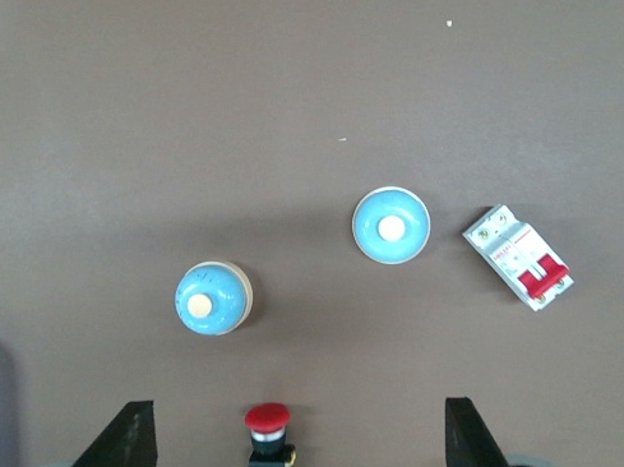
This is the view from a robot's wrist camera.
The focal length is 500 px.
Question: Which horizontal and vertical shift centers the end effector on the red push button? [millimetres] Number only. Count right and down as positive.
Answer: [-40, 154]

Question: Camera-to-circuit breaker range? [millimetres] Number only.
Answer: 343

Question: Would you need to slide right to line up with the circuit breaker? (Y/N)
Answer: Y

